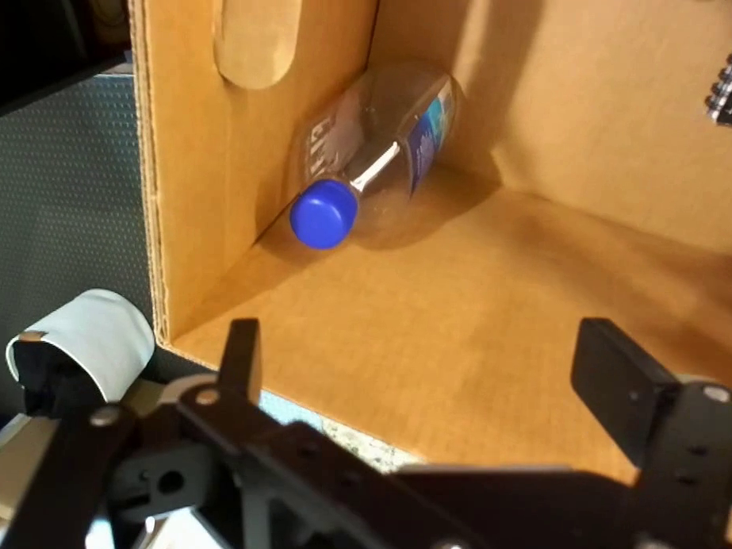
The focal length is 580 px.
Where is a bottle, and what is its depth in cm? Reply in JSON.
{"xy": [370, 143], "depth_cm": 30.9}
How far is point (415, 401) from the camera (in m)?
0.25
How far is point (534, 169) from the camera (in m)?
0.41
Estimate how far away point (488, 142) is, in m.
0.41
